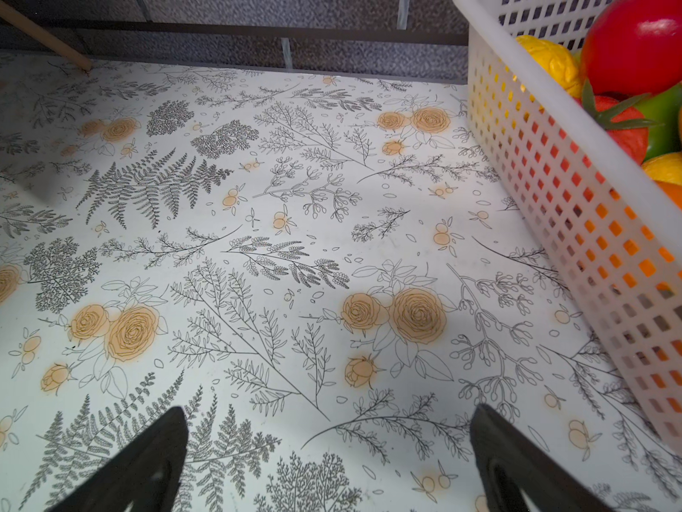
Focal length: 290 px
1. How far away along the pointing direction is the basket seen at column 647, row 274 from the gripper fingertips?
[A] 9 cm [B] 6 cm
[B] 6 cm
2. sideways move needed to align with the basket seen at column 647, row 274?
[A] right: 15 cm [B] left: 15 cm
[A] right: 15 cm
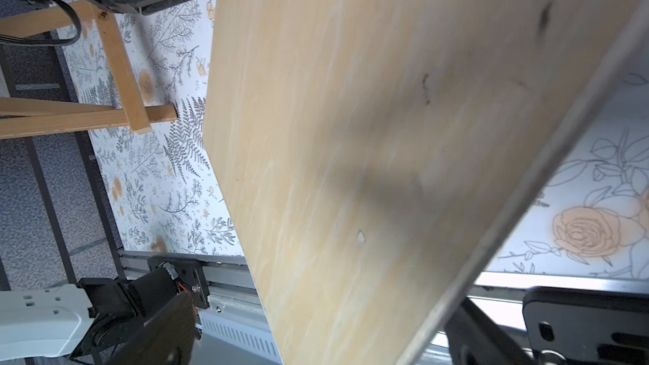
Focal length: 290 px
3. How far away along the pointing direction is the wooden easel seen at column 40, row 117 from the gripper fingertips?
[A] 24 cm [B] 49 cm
[A] 24 cm
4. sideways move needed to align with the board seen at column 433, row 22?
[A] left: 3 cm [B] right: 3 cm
[B] right: 3 cm
